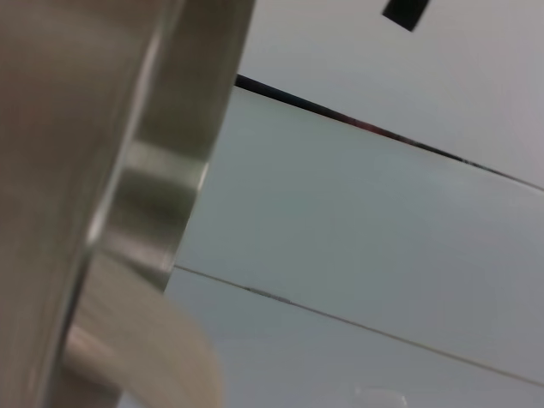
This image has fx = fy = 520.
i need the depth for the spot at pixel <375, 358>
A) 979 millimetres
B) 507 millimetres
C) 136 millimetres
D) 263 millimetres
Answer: B
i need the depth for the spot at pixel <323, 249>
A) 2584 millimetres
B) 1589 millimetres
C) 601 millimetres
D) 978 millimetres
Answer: C
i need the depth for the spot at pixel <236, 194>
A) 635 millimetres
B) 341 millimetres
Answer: A
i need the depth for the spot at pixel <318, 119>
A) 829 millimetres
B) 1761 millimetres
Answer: A
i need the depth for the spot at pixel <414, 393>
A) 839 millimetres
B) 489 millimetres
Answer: B
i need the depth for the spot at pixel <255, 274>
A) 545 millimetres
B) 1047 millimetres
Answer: A
